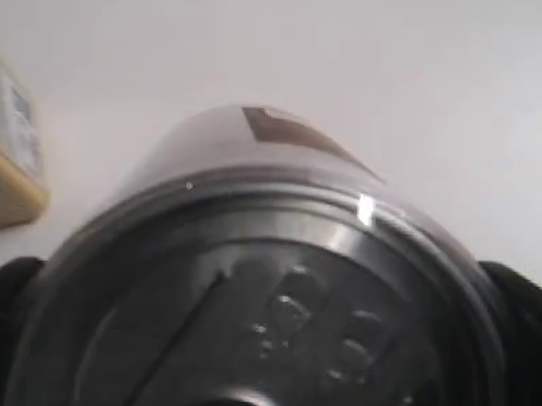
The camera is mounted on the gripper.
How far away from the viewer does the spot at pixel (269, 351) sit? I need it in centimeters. ~9.8 cm.
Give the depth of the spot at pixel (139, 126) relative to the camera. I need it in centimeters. ~45.2 cm.
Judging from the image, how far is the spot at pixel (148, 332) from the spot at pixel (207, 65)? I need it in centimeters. ~38.7 cm.
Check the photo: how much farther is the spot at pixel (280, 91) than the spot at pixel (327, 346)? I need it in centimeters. ~36.1 cm.
